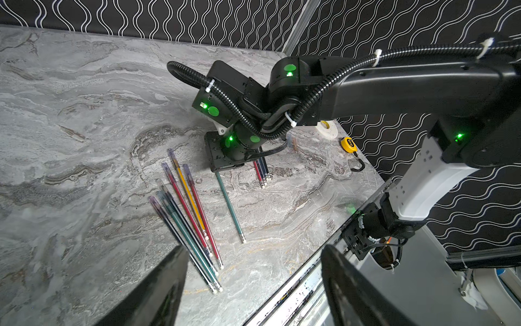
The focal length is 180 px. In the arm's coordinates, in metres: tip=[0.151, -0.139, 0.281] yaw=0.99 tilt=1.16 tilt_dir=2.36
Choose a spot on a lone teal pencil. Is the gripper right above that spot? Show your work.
Lone teal pencil: at (230, 209)
Where the gripper would land: (186, 288)
Gap right in the picture ≈ 0.061 m
Gap up in the picture ≈ 0.130 m
Picture right, in the arm's axes = (cos(yaw), sin(yaw)) = (cos(0.99), sin(0.99)) = (0.549, 0.836)
Picture up, in the arm's axes = (-sin(yaw), cos(yaw)) = (-0.836, 0.549)
Move = gap right · picture right + gap up · picture up = 0.061 · (0.549, 0.836) + 0.130 · (-0.836, 0.549) = (-0.075, 0.122) m
Goal = tip + move = (0.151, -0.139) + (-0.075, 0.122) = (0.076, -0.017) m
Distance to move = √((-0.075)² + 0.122²) = 0.143 m
Lined up (within 0.02 m)? 0.143 ≥ 0.02, so no
